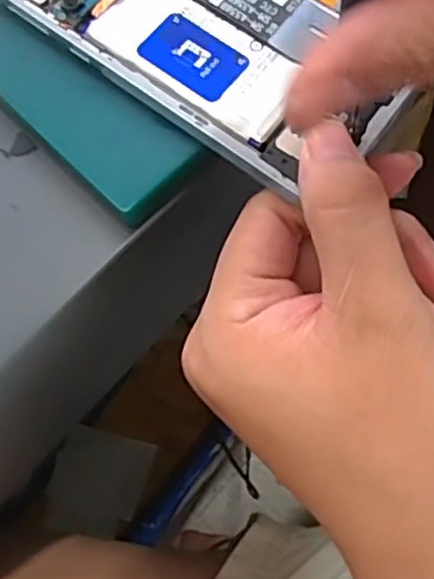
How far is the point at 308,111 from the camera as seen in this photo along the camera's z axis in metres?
0.157

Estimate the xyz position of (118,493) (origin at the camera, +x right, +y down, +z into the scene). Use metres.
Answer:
(-0.093, 0.192, 0.697)

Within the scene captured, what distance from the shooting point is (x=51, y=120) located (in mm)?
234

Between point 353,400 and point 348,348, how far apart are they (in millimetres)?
14

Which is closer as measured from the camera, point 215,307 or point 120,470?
point 215,307

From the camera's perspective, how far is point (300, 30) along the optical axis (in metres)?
0.230

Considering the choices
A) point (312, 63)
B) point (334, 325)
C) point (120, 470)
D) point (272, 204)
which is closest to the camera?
point (312, 63)

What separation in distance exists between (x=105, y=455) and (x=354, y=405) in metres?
0.568

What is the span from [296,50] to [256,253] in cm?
7.2

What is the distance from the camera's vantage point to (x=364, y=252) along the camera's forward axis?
7.43 inches

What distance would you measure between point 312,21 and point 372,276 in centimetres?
9.9

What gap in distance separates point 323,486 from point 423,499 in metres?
0.027

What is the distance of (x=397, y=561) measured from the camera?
20.0cm

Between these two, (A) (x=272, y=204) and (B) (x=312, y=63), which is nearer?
(B) (x=312, y=63)

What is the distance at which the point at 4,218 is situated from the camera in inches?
9.56

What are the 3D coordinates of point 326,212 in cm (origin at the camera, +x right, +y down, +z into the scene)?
(3.0, -2.1, 19.1)

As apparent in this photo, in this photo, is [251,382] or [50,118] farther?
[50,118]

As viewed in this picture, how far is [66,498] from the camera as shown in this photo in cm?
71.3

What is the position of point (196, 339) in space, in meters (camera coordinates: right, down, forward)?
(-0.006, 0.015, 0.213)

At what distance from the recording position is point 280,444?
0.662 ft

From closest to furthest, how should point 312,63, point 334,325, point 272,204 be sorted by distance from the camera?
point 312,63 → point 334,325 → point 272,204

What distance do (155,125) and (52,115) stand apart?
35 millimetres

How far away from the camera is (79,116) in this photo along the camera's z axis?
0.232 meters
